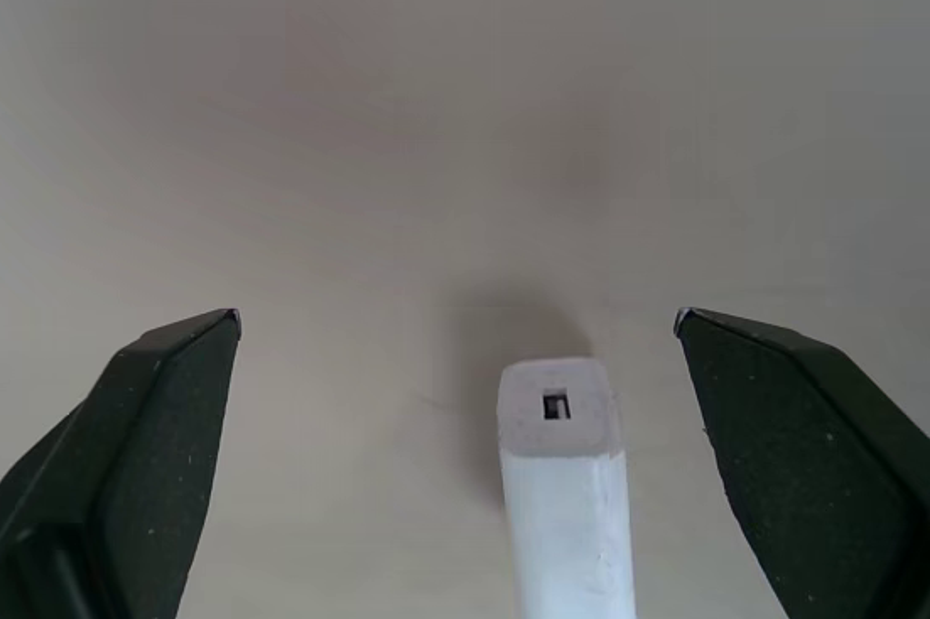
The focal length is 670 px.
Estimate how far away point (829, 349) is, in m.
0.077
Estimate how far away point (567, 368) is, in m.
0.135
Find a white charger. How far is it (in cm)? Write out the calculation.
Location: (559, 435)
Edge pixels: (508, 514), (627, 501)
Size in the image = √((627 − 508)² + (514 − 501)²) = 120 px
Real size ≈ 2.2 cm
Depth = focal length × real size ÷ size in the image = 670 × 2.2 ÷ 120 = 12.3 cm
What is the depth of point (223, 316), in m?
0.097
